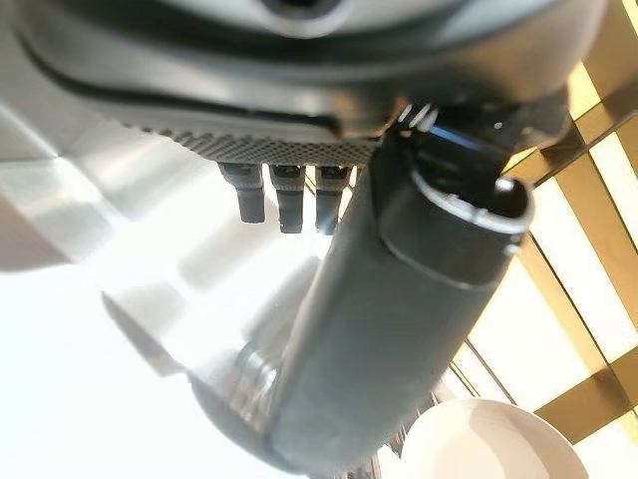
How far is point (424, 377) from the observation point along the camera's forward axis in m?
0.073

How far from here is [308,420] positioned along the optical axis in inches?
3.45

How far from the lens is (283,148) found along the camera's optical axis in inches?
2.94

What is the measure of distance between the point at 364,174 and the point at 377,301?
1.04 inches

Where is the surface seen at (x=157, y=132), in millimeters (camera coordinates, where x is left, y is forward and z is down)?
(38, 65, -26)

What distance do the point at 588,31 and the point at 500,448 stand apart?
1.588 feet

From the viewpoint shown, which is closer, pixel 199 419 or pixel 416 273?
pixel 416 273

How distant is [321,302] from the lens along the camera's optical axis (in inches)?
2.86

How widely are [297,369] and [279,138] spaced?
0.197 feet

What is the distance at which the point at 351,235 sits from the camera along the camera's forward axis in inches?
2.48

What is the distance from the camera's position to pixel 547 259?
0.778 m

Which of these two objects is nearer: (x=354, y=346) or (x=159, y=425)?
(x=354, y=346)

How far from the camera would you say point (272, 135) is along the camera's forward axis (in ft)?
0.208

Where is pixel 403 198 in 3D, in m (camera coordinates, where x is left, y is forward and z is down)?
(-0.013, 0.054, -0.010)

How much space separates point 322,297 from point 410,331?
21 mm

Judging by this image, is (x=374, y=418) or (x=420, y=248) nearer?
(x=420, y=248)

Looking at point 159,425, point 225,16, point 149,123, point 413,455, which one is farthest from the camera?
point 413,455

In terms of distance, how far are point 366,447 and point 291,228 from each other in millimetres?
113

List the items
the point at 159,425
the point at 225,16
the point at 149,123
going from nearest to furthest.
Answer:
the point at 225,16 < the point at 149,123 < the point at 159,425

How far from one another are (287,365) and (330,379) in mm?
18

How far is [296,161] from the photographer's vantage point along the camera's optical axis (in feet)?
0.274

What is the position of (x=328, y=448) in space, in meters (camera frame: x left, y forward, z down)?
(0.001, 0.091, 0.058)

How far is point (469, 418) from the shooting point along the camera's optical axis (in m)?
0.432
